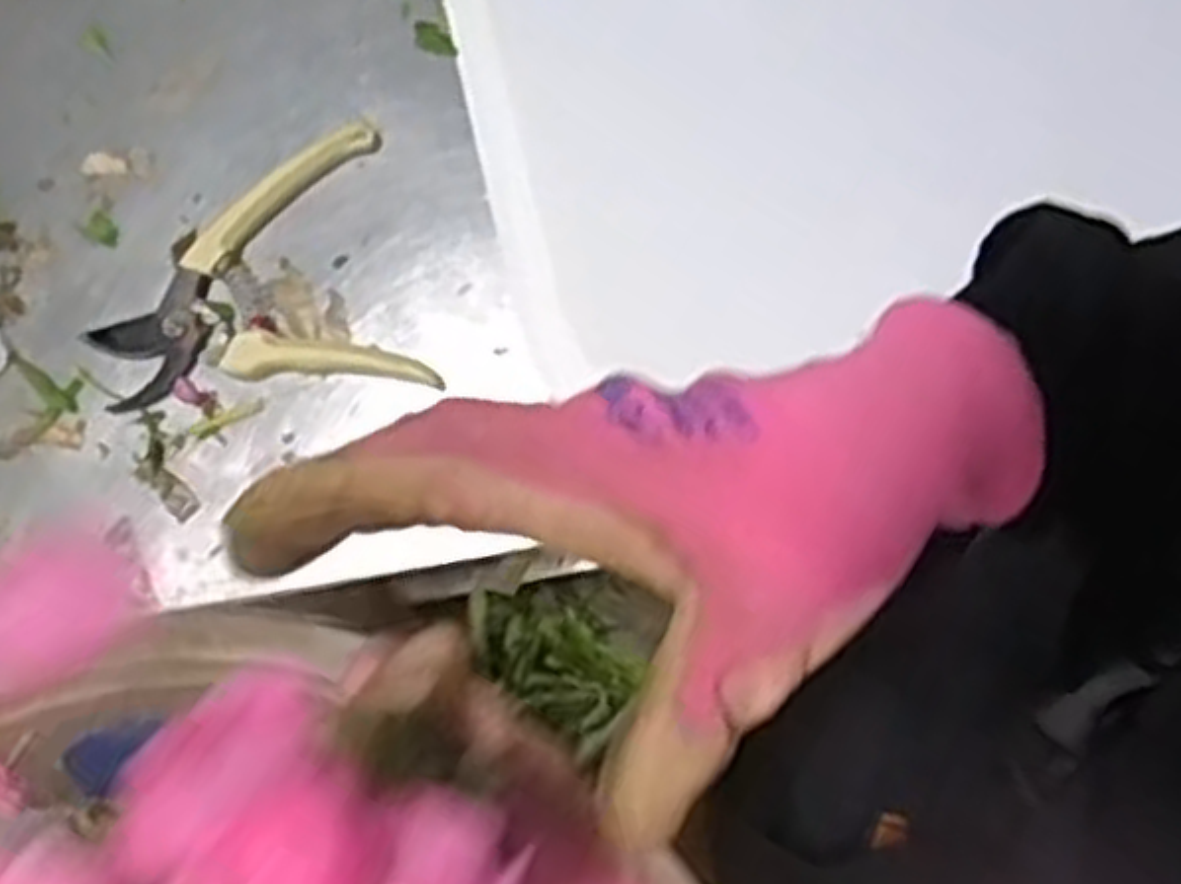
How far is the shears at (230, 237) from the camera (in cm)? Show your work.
Edges: (372, 128), (111, 413)
Actual size parallel to the image plane ≈ 18.2 cm
Size in the image = √((372 − 111)² + (413 − 128)²) = 386 px
Focal length ≈ 1410 px
Distance = focal length × actual size ÷ size in the image = 1410 × 18.2 ÷ 386 = 66.5 cm
